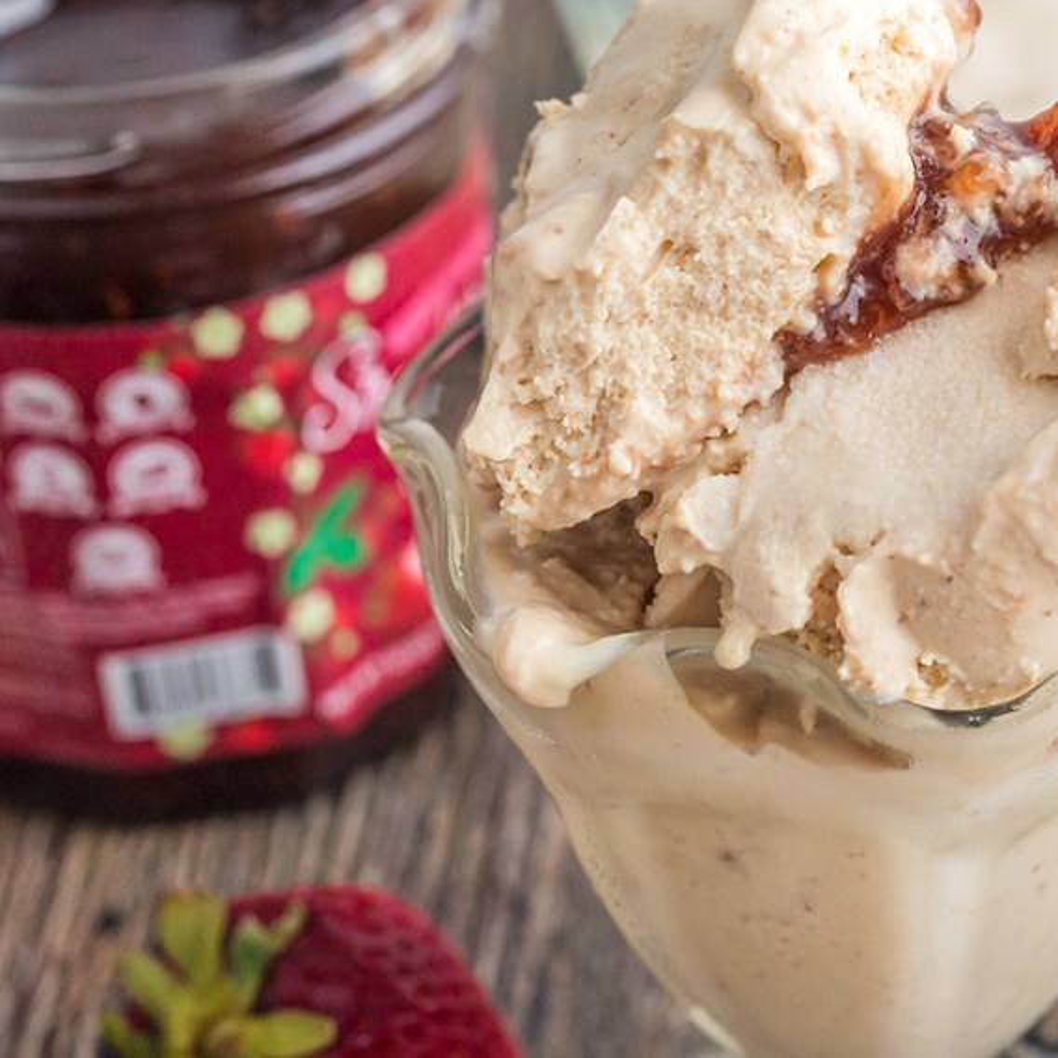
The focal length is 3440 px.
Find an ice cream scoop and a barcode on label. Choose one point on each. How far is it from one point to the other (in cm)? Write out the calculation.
Ice cream scoop: pixel (908, 317), depth: about 32.4 cm
Barcode on label: pixel (203, 682), depth: about 45.3 cm
Offset in the image plane: about 10.1 cm
Depth offset = 45.3 - 32.4 = 12.9 cm
Distance = sqrt(offset in the image plane^2 + depth offset^2) = sqrt(10.1^2 + 12.9^2) = 16.4 cm
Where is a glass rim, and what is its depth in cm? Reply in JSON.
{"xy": [684, 641], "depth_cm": 31.7}
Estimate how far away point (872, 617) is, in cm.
30.9
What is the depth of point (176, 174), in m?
0.414
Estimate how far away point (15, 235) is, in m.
0.414
